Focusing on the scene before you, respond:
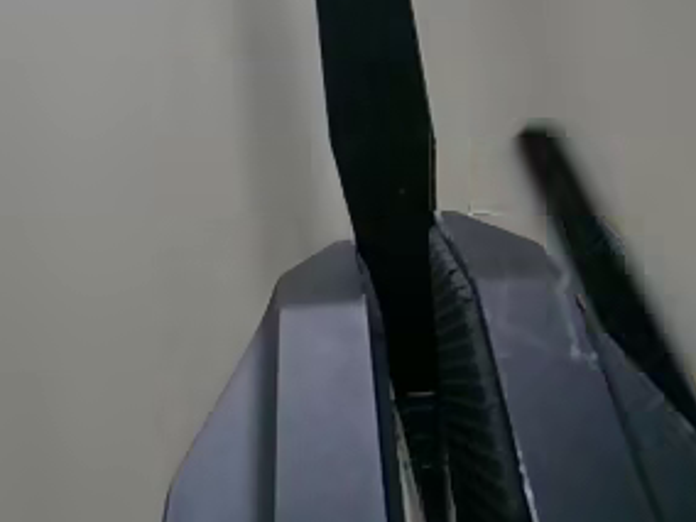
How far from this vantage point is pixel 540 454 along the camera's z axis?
0.217ft

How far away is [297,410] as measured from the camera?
0.070 metres

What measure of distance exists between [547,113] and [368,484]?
119 millimetres

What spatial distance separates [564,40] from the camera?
0.180m

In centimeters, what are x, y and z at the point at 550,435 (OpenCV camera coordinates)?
(1.4, 1.2, 6.7)

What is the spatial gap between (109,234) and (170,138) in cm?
2.1

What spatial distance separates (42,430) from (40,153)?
0.170ft

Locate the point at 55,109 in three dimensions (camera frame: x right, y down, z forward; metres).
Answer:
(-0.054, -0.028, 0.175)

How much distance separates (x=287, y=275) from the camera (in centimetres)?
8.9

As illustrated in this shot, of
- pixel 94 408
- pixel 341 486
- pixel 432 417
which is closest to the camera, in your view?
pixel 341 486

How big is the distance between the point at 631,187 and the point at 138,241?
3.27 inches

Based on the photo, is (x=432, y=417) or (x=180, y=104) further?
(x=180, y=104)

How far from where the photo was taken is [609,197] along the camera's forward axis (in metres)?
0.163

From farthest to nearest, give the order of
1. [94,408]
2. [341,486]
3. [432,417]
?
[94,408], [432,417], [341,486]

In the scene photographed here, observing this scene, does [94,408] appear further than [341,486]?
Yes

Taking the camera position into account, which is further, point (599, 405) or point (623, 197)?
point (623, 197)

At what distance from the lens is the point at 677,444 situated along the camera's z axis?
68mm

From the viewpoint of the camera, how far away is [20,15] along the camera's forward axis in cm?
18.6

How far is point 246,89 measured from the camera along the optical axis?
175 millimetres

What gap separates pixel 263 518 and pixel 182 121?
0.119 meters

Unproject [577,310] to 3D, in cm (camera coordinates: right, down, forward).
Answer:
(1.8, 0.4, 7.8)

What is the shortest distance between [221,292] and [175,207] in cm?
1.9

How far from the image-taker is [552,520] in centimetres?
6.3
